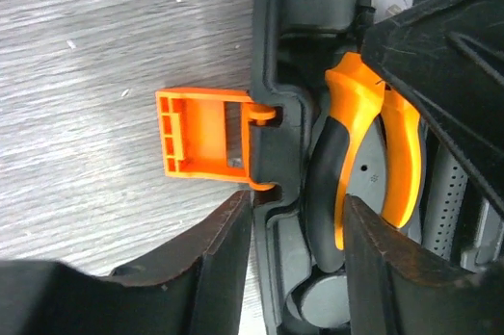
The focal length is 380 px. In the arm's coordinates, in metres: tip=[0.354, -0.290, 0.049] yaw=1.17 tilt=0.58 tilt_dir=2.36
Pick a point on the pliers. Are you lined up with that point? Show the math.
Pliers: pixel (360, 93)
Going straight down, the gripper lands at: (294, 200)
Offset right in the image: about 0.021 m
Offset up in the image: about 0.043 m
Image right, in the arm's axes = (cos(yaw), sin(yaw)) = (cos(1.17), sin(1.17)) = (0.390, 0.921)
Image up, in the arm's axes = (-sin(yaw), cos(yaw)) = (-0.921, 0.390)
Move = offset right * image right + offset up * image up = 0.021 * (0.390, 0.921) + 0.043 * (-0.921, 0.390) = (-0.031, 0.036) m
Goal = tip + move = (0.354, -0.290) + (-0.031, 0.036) = (0.323, -0.254) m
Length of the move = sqrt((-0.031)^2 + 0.036^2) = 0.048 m
Lined up (within 0.02 m)? 0.048 >= 0.02, so no
